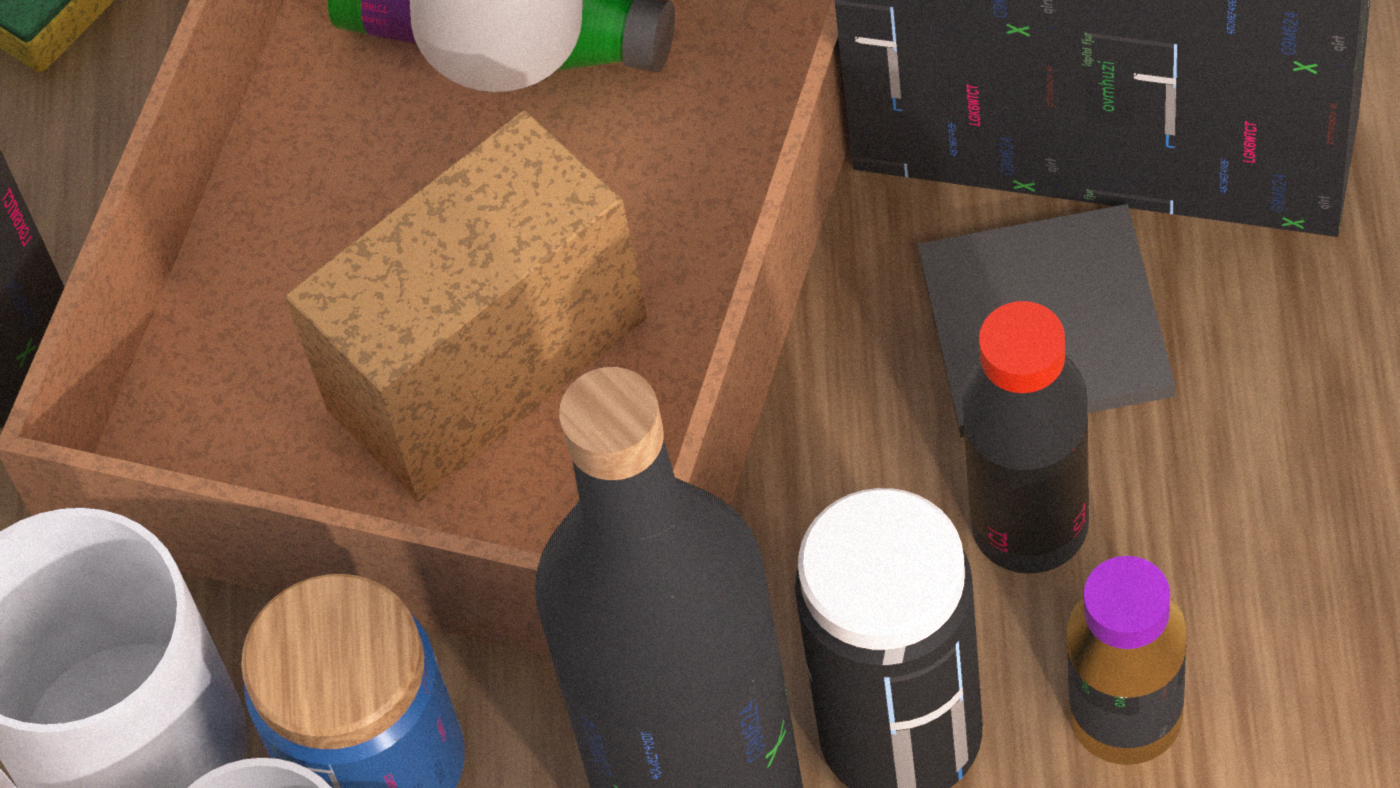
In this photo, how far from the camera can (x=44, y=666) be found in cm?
142.4

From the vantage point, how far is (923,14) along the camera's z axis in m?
1.415

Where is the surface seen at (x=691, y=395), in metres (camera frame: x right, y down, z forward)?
(-0.003, 0.001, 1.474)

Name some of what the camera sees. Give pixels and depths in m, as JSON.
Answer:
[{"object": "tile", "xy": [1065, 280], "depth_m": 1.476}, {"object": "jar", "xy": [890, 641], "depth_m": 1.263}]

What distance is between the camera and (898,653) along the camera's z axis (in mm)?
1272

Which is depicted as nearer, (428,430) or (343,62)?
(428,430)

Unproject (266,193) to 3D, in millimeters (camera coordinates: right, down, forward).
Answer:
(-179, -83, 1541)

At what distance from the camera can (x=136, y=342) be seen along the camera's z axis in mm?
1506

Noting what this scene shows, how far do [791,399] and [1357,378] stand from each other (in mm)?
221

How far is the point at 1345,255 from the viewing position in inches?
58.28

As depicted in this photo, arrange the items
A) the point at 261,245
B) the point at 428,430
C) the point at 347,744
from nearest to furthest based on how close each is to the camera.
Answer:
the point at 347,744, the point at 428,430, the point at 261,245

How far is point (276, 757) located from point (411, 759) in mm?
49

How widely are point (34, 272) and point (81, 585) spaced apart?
0.146m

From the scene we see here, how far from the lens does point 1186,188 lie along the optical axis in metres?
1.478

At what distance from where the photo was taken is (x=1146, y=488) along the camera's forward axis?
1.437m

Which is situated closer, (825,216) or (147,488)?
(147,488)

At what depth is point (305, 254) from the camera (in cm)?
152.4

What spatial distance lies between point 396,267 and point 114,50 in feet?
0.801
